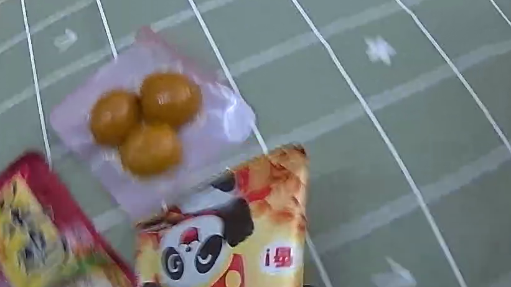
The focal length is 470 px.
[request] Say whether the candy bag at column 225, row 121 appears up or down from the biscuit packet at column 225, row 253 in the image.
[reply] up
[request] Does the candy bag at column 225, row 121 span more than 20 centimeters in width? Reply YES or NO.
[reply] NO
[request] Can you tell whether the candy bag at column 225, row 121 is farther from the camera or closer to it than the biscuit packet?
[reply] farther
